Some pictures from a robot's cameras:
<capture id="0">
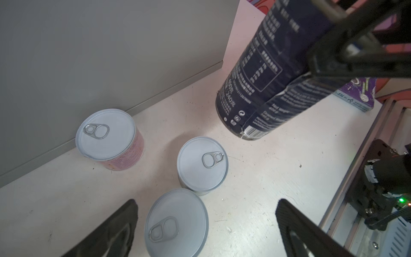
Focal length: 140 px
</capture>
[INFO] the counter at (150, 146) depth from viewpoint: 265 millimeters
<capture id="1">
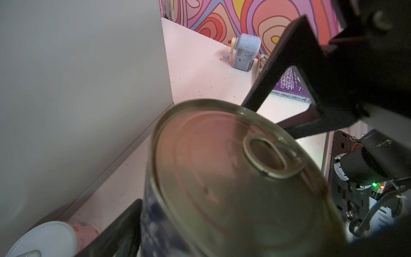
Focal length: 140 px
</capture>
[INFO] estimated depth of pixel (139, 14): 179 millimeters
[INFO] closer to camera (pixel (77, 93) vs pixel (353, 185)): Pixel (77, 93)
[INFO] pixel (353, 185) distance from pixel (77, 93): 480 millimeters
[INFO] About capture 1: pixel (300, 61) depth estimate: 79 millimeters
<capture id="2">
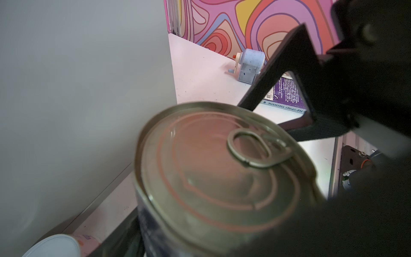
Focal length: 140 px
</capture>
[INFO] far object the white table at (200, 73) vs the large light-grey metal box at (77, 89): The white table
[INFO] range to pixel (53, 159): 162 millimeters
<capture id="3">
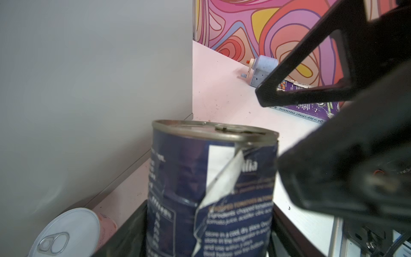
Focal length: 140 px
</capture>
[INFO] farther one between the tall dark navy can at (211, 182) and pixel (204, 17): Pixel (204, 17)
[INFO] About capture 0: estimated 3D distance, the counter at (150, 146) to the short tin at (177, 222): 138 millimeters
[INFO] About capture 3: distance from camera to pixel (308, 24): 439 millimeters
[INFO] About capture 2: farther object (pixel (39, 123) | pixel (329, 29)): Pixel (329, 29)
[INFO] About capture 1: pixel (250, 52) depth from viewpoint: 422 millimeters
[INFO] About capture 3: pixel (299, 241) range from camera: 61 millimeters
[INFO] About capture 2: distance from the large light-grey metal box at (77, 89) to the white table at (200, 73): 390 millimeters
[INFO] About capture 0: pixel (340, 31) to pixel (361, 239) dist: 357 millimeters
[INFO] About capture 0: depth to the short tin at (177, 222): 171 millimeters
